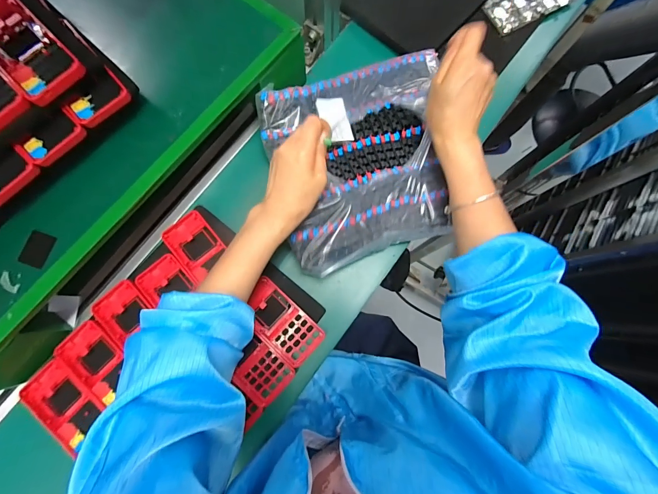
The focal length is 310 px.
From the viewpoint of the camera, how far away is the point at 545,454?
0.221 meters

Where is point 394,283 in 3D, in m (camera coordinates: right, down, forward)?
(0.137, 0.076, 0.657)

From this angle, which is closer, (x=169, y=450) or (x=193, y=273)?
(x=169, y=450)

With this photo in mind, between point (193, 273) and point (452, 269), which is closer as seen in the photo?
point (452, 269)

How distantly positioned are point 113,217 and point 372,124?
0.357m

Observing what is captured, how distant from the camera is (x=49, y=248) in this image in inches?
14.16

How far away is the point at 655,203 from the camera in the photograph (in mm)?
420

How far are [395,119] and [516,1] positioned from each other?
0.343 metres

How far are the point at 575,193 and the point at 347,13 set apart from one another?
552 mm

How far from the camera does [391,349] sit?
1.905ft

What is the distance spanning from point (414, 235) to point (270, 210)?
20.1cm

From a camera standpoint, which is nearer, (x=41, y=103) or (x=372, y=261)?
(x=41, y=103)

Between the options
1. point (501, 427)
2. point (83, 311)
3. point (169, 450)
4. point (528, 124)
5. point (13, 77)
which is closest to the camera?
point (169, 450)

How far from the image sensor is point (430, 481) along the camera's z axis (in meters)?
0.250

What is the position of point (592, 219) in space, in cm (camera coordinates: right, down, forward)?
(43.7, -4.5, 52.0)

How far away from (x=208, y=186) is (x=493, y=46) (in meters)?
0.537

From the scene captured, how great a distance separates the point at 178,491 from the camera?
22.2 centimetres

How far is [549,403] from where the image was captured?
9.79 inches

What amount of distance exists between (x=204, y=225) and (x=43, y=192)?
0.591 feet

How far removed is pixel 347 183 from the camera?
1.453ft

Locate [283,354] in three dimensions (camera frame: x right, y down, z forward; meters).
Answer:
(-0.062, 0.146, 0.428)

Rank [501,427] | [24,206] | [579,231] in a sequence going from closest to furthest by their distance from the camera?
[501,427] → [24,206] → [579,231]

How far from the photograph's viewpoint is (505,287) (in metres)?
0.321
